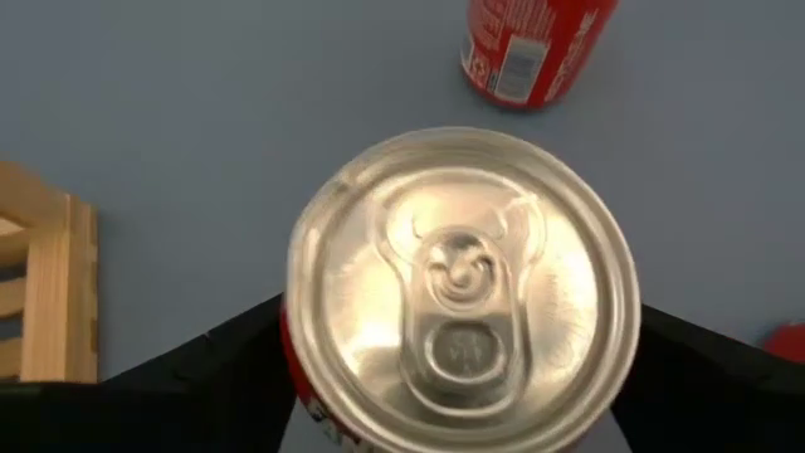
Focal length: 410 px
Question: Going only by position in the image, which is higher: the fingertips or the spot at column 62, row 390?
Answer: The fingertips.

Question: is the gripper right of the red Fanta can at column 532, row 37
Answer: No.

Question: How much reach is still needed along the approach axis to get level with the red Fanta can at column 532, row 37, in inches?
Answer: 4.0 inches.

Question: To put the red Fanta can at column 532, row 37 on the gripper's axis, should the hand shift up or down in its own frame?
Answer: Up.

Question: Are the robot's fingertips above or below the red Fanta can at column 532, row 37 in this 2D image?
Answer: Below.

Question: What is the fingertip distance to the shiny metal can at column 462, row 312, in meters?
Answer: 0.039 meters.

